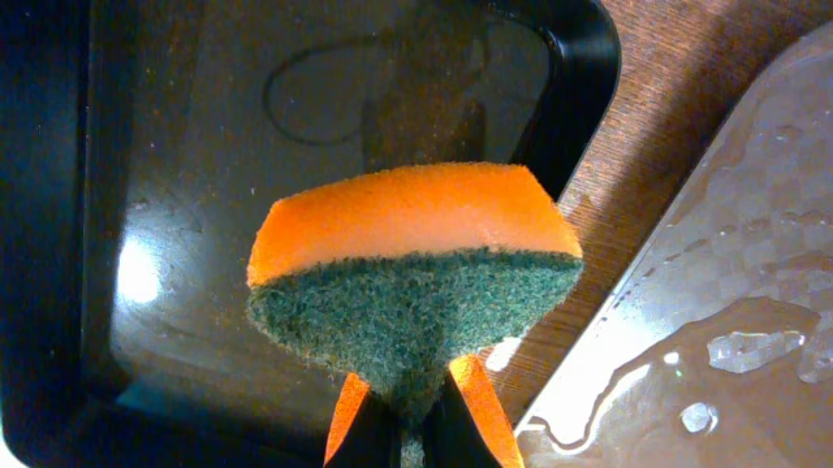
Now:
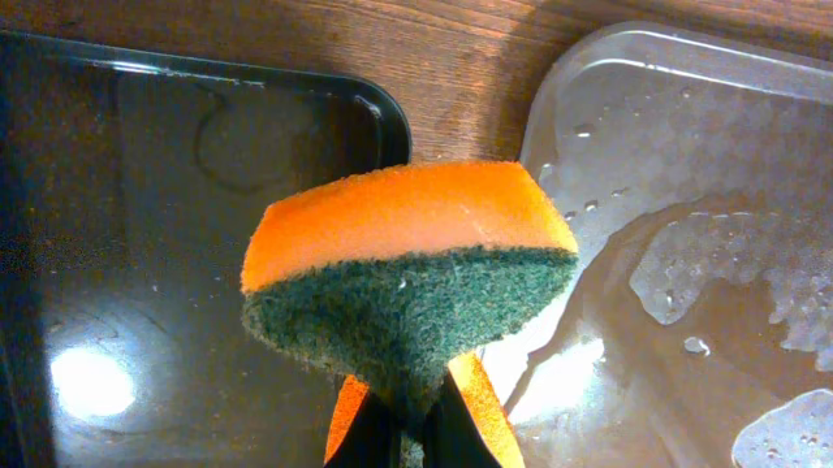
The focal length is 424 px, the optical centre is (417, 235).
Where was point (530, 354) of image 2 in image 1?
[618, 369]
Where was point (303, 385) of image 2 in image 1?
hidden
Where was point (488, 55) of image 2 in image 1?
[709, 11]
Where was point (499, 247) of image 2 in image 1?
moved
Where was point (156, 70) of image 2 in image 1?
out of view
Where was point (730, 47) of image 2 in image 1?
out of view
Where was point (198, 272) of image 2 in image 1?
[300, 185]
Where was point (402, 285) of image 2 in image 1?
moved
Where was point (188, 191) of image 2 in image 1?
[315, 91]
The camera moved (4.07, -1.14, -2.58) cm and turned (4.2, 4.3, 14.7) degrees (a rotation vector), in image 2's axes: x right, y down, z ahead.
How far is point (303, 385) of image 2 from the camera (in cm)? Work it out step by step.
Same point in image 1: hidden, so can't triangulate
Depth ≈ 23.7 cm
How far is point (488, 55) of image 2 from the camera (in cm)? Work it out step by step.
Same point in image 1: (709, 11)
Lens distortion: small
Without the rotation = (709, 11) rotated by (-4.2, -4.3, -14.7) degrees = (598, 0)
Shift in x = 598 - 488 = 110 px
Pixels from centre = 598 - 417 = 181 px
Depth = (focal length × move right - pixels from centre × move ahead) / shift = (424 × 4.07 - 181 × (-2.58)) / 110 = (1725.68 - (-466.98)) / 110 = 2192.66 / 110 = 19.9 cm
